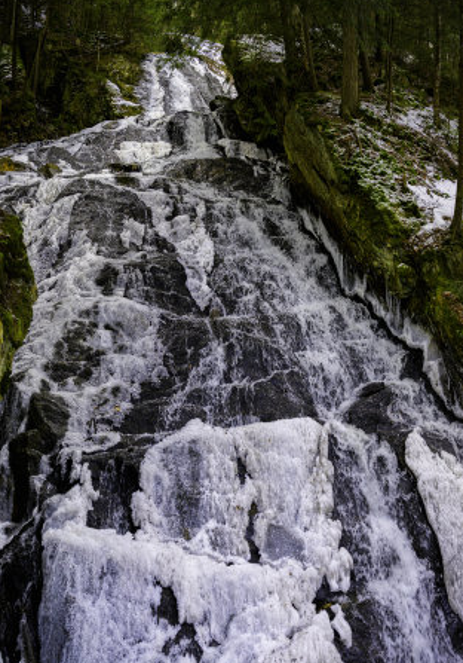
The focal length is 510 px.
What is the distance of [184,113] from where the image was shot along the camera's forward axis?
66.6 feet

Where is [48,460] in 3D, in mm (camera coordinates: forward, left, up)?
(7069, 2620, -1841)

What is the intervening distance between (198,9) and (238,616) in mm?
12683

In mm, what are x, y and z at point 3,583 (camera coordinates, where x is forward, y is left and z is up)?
(5859, 2764, -3052)

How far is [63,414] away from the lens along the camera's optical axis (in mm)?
7846

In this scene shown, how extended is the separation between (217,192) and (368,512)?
10159 mm

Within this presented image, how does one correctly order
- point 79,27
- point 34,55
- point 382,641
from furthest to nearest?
point 79,27, point 34,55, point 382,641

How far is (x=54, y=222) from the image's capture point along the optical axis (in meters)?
13.0

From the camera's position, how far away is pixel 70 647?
542 cm

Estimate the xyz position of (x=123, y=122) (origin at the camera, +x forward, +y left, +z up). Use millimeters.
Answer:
(21723, 4454, 8535)

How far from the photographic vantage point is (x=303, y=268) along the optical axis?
11713 mm

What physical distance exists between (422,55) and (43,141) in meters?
13.3

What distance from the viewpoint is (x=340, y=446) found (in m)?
7.45

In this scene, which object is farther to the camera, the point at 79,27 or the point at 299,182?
the point at 79,27

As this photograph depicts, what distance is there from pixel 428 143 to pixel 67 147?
12.6 m

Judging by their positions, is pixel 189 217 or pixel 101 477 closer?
pixel 101 477

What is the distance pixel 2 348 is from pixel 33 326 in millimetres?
3553

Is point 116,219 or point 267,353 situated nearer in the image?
point 267,353

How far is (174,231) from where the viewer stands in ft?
42.1

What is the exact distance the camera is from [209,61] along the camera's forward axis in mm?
33492

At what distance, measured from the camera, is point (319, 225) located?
12449 millimetres

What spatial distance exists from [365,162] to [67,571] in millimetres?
9537

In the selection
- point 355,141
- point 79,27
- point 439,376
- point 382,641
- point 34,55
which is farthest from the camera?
point 79,27
